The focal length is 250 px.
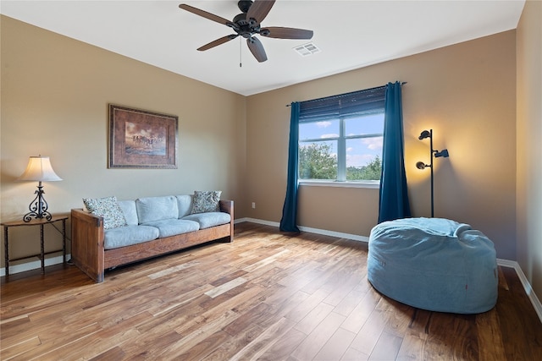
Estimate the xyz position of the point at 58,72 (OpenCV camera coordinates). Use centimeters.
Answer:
(-263, -134, 305)

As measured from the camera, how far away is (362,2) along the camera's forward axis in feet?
8.02

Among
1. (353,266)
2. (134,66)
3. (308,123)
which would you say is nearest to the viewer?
(353,266)

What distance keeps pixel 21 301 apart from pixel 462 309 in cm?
374

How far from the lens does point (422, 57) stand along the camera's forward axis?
3.46m

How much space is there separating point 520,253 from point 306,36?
3.29 m

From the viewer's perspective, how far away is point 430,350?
1.60 meters

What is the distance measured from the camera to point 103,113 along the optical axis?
3447 mm

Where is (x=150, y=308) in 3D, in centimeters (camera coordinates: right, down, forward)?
(-102, 108, 208)

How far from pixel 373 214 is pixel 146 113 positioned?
3918 mm

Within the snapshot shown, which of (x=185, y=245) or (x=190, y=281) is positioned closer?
(x=190, y=281)

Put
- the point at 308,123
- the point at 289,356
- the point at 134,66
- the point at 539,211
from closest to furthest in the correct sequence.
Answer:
the point at 289,356 < the point at 539,211 < the point at 134,66 < the point at 308,123

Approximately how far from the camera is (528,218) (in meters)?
2.40

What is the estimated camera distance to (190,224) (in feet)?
11.4

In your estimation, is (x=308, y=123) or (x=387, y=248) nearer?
(x=387, y=248)

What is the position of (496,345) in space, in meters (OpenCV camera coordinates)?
(1.49, 1.09, 1.63)

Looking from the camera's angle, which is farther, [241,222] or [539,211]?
[241,222]

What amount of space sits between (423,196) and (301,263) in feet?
6.51

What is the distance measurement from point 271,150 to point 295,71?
161 cm

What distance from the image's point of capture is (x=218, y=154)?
5.05 metres

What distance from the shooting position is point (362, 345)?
1.64 metres

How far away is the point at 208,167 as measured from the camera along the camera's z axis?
16.0 ft

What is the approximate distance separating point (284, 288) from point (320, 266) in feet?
2.37
